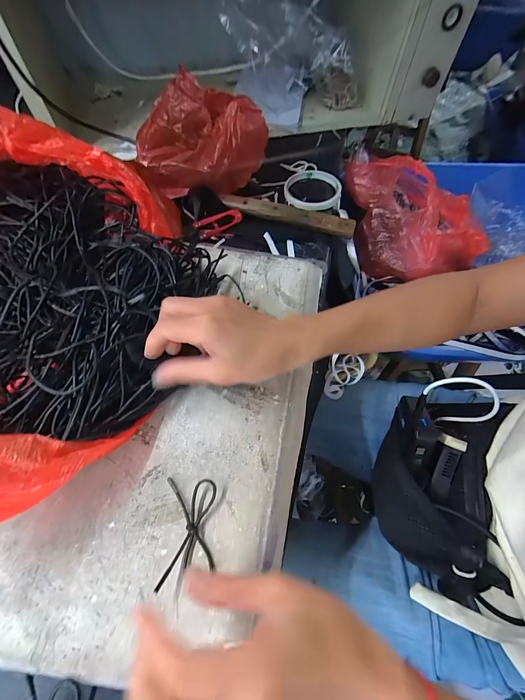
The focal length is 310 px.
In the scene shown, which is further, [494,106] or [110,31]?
[494,106]

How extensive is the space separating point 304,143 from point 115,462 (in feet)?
1.99

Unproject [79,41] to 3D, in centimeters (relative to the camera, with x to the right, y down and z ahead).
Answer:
(-30.8, -51.5, 56.3)

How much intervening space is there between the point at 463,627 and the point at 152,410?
371mm

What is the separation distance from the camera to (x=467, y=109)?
1935mm

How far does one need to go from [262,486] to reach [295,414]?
73 millimetres

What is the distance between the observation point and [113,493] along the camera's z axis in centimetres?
24.9

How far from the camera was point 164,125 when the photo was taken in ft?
1.59

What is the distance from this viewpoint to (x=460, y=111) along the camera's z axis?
1920mm

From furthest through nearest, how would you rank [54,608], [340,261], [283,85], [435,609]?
[283,85] > [340,261] > [435,609] > [54,608]

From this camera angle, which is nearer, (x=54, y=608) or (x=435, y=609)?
(x=54, y=608)

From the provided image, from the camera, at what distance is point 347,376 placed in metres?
0.39

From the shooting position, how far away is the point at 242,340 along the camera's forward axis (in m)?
0.24

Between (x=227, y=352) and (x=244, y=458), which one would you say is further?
(x=244, y=458)

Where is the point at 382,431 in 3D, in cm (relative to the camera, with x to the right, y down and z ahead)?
(16.5, 11.4, 41.7)

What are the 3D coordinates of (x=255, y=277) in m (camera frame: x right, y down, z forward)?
(-0.008, -0.083, 0.372)

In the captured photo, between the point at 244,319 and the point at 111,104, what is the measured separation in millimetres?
603

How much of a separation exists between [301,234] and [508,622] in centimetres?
48.2

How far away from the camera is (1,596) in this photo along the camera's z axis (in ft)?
0.70

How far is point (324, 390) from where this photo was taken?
0.39 meters

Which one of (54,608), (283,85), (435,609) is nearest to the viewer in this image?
(54,608)

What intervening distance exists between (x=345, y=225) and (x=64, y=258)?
34.0 cm

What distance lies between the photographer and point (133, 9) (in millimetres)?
590
